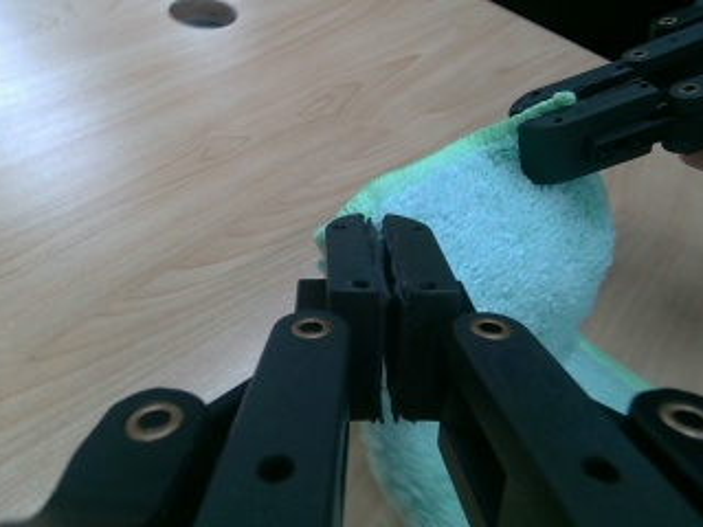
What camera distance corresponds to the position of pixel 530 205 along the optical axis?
0.16 m

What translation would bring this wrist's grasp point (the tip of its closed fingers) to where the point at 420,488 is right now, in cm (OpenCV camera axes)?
(1.9, 7.4, 3.9)

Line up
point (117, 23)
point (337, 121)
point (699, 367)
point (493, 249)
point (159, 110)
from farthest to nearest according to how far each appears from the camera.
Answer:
point (117, 23), point (337, 121), point (159, 110), point (699, 367), point (493, 249)

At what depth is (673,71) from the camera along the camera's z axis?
0.554ft

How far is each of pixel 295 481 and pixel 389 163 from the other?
0.24 metres

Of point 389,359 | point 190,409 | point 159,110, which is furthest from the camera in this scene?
point 159,110

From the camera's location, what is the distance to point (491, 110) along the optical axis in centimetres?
33.3

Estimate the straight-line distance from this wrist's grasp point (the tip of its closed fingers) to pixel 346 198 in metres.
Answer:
0.15

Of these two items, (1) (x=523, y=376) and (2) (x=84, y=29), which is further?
(2) (x=84, y=29)

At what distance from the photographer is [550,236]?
0.16 meters

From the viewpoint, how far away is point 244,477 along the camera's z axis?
1.91 inches

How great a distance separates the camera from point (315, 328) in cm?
7.7

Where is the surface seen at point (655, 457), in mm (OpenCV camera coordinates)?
(36, 23, 56)

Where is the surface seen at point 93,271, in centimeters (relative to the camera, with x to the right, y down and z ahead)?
(-10.9, 0.3, 19.9)

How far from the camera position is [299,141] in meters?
0.28

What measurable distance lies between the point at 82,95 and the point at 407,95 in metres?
0.20

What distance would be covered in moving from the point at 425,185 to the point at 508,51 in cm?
31.9

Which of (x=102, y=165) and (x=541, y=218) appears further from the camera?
(x=102, y=165)

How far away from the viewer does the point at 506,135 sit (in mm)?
161

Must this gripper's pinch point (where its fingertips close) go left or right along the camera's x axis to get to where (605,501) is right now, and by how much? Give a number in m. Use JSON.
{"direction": "right", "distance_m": 0.022}

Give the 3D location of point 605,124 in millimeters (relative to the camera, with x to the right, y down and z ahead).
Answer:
(77, -42, 145)

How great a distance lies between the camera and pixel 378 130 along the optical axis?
295mm

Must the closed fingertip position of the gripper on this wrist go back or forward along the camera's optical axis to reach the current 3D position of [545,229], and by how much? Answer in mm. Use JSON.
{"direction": "forward", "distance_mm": 51}

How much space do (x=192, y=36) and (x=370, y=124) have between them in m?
0.14

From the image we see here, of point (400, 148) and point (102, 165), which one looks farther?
point (400, 148)

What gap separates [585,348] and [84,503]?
0.21 meters

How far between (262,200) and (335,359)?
18.3 centimetres
